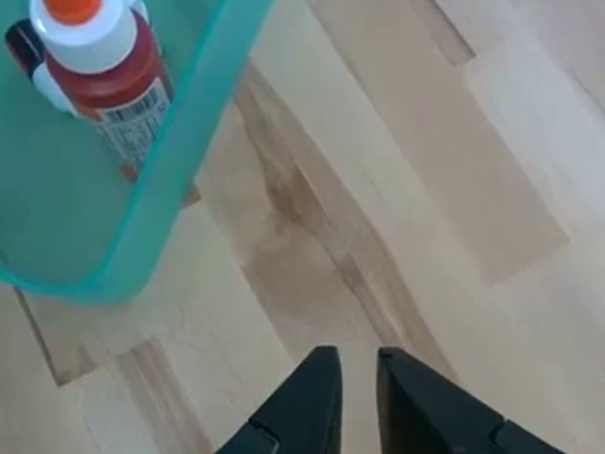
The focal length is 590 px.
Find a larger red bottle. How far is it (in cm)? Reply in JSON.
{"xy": [104, 61], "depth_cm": 16.9}
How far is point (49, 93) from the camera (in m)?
0.25
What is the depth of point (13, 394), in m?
0.23
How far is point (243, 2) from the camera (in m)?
0.25
